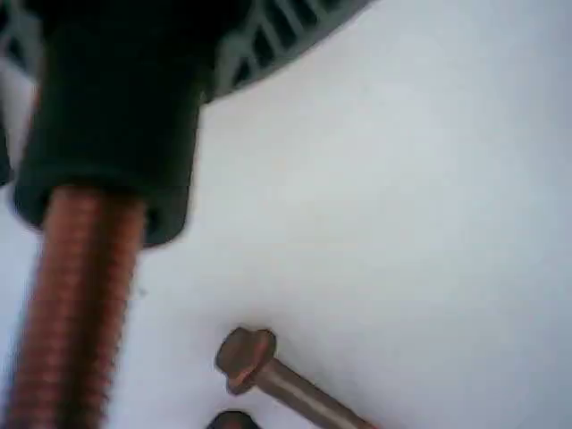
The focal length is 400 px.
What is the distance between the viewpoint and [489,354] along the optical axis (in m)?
0.23

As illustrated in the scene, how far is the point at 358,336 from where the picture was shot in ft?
0.73

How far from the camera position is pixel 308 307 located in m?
0.23

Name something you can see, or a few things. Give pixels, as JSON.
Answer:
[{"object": "black sleeve", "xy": [116, 116]}]

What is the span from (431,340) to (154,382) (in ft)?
0.49

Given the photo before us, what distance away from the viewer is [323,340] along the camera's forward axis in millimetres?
217

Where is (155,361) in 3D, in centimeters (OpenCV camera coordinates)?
(-6.8, 7.2, 19.9)

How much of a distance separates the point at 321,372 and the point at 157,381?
81mm

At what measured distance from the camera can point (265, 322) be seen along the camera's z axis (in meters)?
0.22

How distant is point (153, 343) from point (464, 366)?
0.17m

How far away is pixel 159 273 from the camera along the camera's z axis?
0.729 ft

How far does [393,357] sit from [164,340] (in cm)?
12.2

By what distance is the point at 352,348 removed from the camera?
0.717ft

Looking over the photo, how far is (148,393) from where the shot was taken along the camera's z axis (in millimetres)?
192

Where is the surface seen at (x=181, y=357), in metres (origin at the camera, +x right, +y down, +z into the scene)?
(-0.056, 0.072, 0.202)
